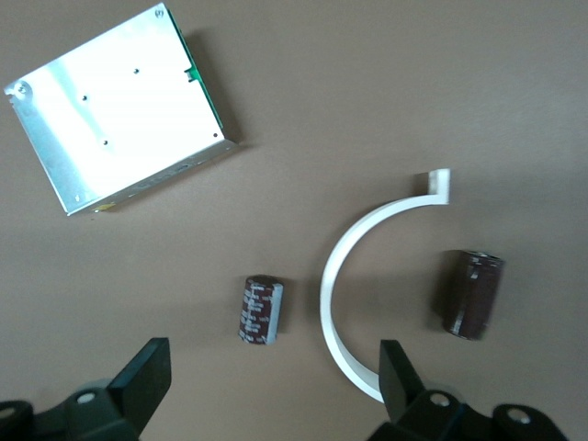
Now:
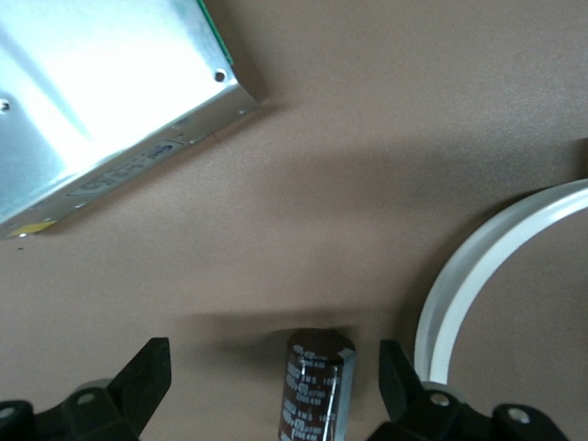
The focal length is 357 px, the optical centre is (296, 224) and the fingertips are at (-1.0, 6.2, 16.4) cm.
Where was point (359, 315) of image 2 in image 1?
[289, 267]
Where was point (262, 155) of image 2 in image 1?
[238, 173]
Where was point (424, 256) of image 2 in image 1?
[326, 235]
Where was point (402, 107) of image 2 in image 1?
[318, 149]
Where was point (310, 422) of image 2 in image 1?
[254, 321]
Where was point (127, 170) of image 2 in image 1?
[161, 177]
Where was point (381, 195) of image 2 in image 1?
[304, 199]
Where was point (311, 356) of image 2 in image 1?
[257, 284]
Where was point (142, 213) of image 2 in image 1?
[167, 202]
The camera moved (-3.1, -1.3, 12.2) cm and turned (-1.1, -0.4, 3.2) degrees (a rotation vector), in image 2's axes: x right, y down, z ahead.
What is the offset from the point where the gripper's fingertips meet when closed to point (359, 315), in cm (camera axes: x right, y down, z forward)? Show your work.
Same point in image 1: (289, 267)
Lens distortion: small
Without the rotation = (289, 267) rotated by (1.1, 0.4, -3.2) degrees = (294, 260)
Disparity in x = 294 - 359 = -65 px
Pixels from centre = 294 - 296 = -2 px
Depth = (focal length * move right - pixels from centre * move ahead) / disparity = (357 * (-3.1) - (-2) * 12.2) / (-65) = (-1106.7 - (-24.4)) / (-65) = -1082.3 / (-65) = 16.7 cm
Right of the camera = (x - centre x) * depth / focal length = (359 - 296) * 16.7 / 357 = 2.9 cm
Down from the camera = (y - centre y) * depth / focal length = (315 - 224) * 16.7 / 357 = 4.3 cm
From the fingertips = (right, down, depth) - fingertips = (2.9, 4.3, 16.7) - (-1.0, 6.2, 16.4) = (3.9, -1.9, 0.3) cm
If I closed now, would that point be between the fingertips? no
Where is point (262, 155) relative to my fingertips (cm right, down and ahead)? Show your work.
Same point in image 1: (238, 173)
Lens distortion: small
Without the rotation = (238, 173) rotated by (1.1, 0.4, -3.2) degrees = (237, 169)
Disparity in x = 237 - 262 = -25 px
Pixels from centre = 237 - 296 = -59 px
Depth = (focal length * move right - pixels from centre * move ahead) / disparity = (357 * (-3.1) - (-59) * 12.2) / (-25) = (-1106.7 - (-719.8)) / (-25) = -386.9 / (-25) = 15.5 cm
Right of the camera = (x - centre x) * depth / focal length = (262 - 296) * 15.5 / 357 = -1.5 cm
Down from the camera = (y - centre y) * depth / focal length = (155 - 224) * 15.5 / 357 = -3.0 cm
From the fingertips = (right, down, depth) - fingertips = (-1.5, -3.0, 15.5) - (-1.0, 6.2, 16.4) = (-0.5, -9.2, -0.9) cm
If I closed now, would that point be between the fingertips? no
